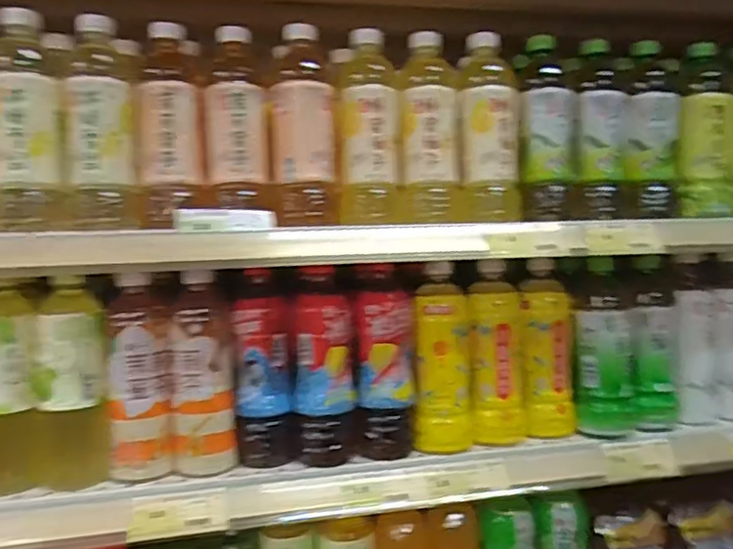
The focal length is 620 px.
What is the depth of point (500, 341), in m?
0.686
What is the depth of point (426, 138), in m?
0.647
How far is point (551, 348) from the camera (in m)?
0.703
